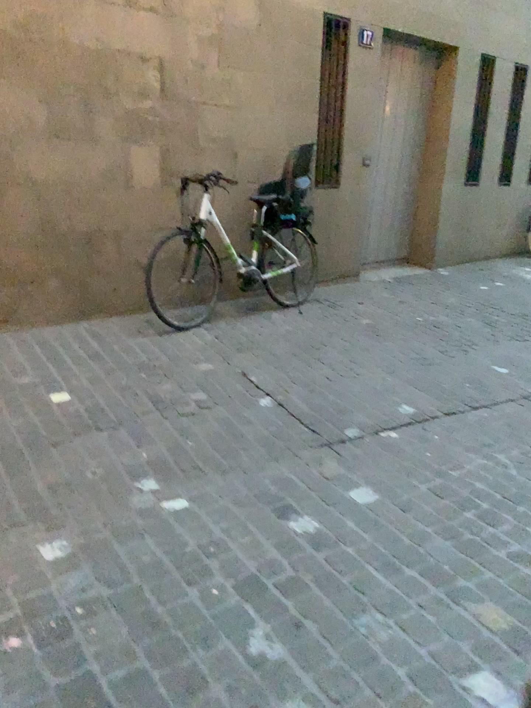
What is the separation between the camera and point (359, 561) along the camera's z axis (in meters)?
2.03

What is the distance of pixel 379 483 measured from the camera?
2562mm

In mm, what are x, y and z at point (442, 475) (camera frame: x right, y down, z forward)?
(802, 583, 2654)

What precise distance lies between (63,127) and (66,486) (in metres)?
2.42

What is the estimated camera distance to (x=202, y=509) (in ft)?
7.55

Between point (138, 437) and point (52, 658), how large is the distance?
4.23 ft

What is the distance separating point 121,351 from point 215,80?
2183mm

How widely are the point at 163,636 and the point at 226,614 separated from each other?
0.64 ft

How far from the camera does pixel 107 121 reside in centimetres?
392

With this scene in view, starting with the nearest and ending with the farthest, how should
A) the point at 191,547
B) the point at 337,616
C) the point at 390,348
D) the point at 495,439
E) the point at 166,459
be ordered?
the point at 337,616 → the point at 191,547 → the point at 166,459 → the point at 495,439 → the point at 390,348

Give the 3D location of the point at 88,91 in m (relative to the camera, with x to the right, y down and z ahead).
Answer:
(-1.13, -1.64, 3.79)

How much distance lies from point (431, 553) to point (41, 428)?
1830 mm

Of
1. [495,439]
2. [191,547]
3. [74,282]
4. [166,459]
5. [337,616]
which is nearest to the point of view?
[337,616]

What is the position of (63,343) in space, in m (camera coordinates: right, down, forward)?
(-1.31, -0.02, 3.85)

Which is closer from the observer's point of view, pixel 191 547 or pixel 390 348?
pixel 191 547

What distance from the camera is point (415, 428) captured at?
124 inches

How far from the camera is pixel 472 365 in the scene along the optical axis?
4137 millimetres

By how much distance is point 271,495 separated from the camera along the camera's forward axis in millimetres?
2422

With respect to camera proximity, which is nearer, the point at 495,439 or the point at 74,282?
the point at 495,439

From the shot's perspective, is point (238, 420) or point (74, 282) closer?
point (238, 420)

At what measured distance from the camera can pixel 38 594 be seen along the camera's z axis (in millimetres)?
1822

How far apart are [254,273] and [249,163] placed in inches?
37.1

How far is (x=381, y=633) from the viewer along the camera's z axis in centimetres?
170
